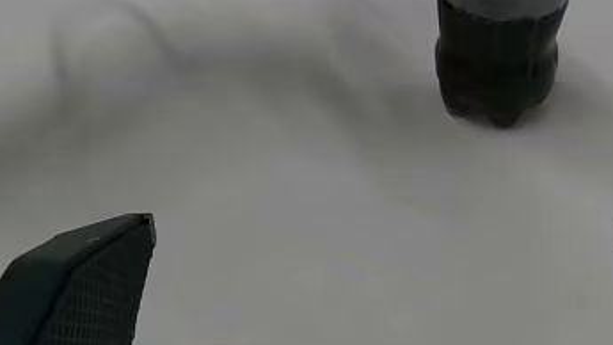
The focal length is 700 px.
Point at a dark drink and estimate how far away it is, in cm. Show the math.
Position in the image: (498, 11)
Edges: (438, 42), (557, 49)
Span in the image = √((557 − 438)² + (49 − 42)²) = 119 px
Physical span ≈ 5.6 cm
Distance = focal length × physical span / span in the image = 700 × 5.6 / 119 = 32.9 cm
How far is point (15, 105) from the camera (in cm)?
40.3
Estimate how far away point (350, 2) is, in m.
0.436
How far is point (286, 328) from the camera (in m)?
0.278
